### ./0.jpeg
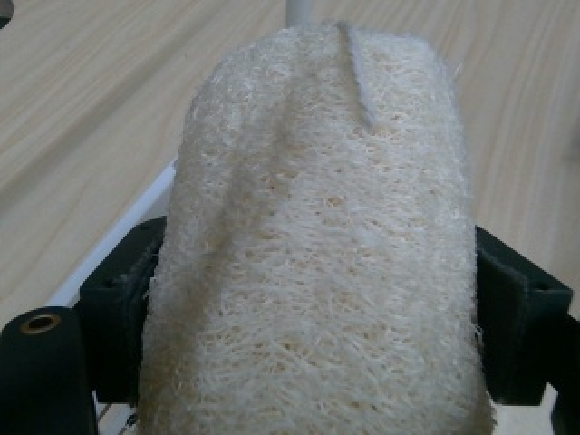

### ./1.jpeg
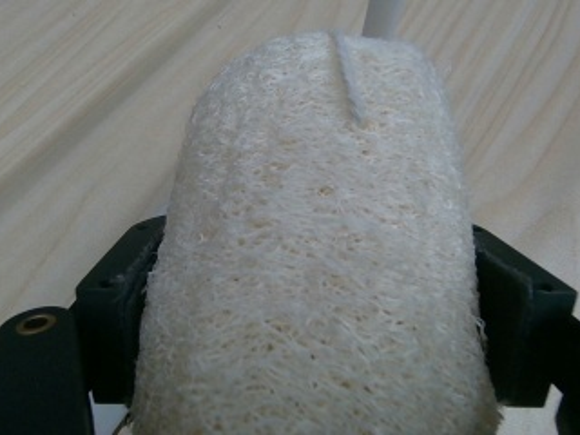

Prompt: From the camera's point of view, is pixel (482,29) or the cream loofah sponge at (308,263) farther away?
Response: Pixel (482,29).

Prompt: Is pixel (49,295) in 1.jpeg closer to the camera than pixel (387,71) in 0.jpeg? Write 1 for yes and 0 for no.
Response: 0

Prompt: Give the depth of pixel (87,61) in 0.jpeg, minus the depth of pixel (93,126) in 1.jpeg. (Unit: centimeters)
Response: 6 centimeters.

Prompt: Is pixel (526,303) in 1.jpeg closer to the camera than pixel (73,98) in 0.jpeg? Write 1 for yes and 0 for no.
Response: 1

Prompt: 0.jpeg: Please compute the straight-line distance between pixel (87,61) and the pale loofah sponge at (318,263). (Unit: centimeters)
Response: 21 centimeters.

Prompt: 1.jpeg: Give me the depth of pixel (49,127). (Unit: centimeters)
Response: 15 centimeters.

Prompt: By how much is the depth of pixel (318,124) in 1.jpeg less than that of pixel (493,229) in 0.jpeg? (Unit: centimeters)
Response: 12 centimeters.

